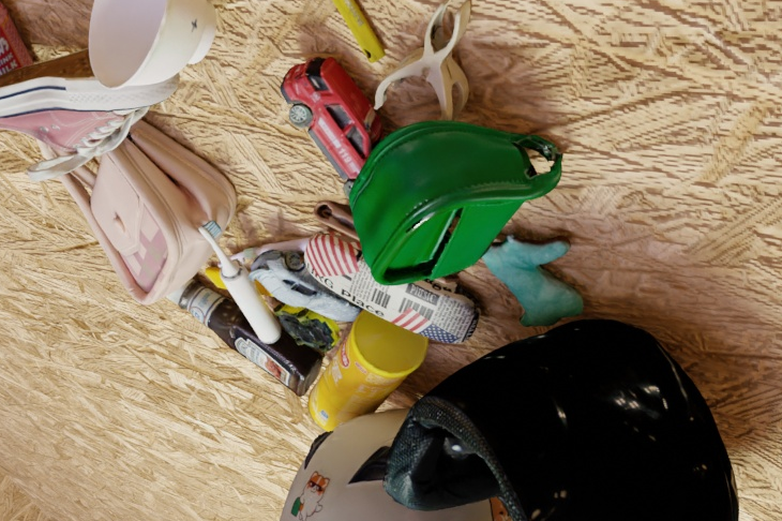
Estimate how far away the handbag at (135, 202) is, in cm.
99.3
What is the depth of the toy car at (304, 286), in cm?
93.5
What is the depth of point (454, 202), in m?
0.636
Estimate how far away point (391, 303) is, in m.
0.827
